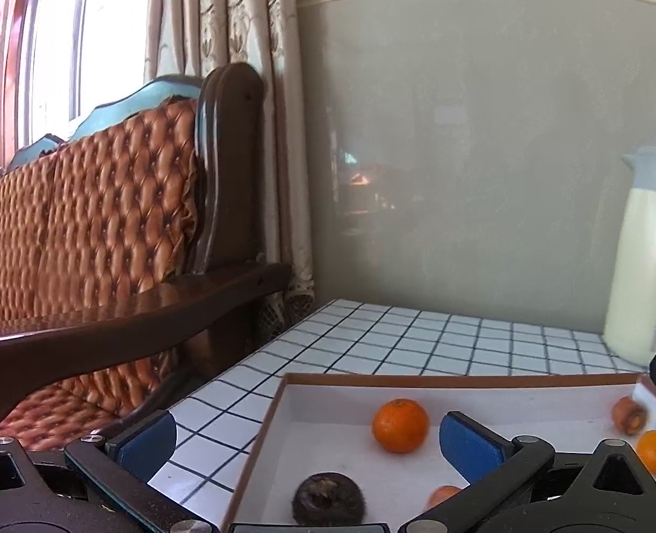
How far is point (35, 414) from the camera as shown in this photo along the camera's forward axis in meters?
0.56

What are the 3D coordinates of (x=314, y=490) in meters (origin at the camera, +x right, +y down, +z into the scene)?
(-0.007, 0.127, 0.204)

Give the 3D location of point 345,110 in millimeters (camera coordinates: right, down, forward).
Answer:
(32, -267, 654)

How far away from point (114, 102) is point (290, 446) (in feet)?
2.61

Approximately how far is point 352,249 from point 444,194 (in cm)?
18.5

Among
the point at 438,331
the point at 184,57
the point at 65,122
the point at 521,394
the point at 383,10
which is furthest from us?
the point at 65,122

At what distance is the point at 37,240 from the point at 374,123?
79.2 cm

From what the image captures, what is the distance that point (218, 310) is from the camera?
491mm

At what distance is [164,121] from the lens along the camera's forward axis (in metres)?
0.60

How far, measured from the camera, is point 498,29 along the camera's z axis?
51.8 centimetres

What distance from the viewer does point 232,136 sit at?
1.933ft

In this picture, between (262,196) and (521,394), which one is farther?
(262,196)

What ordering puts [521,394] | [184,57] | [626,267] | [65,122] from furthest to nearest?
1. [65,122]
2. [184,57]
3. [626,267]
4. [521,394]

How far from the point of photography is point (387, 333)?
52.5 cm

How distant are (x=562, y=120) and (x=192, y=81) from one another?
61.6 centimetres

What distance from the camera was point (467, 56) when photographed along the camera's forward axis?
552 millimetres

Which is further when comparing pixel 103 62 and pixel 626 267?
pixel 103 62

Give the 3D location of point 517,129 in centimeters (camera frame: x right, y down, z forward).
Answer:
(28.7, -21.5, 54.4)

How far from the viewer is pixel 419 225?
63.9 cm

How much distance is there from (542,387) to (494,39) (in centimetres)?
52.3

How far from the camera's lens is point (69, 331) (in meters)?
0.30

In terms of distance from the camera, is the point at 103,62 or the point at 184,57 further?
the point at 103,62

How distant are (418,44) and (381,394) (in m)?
0.55
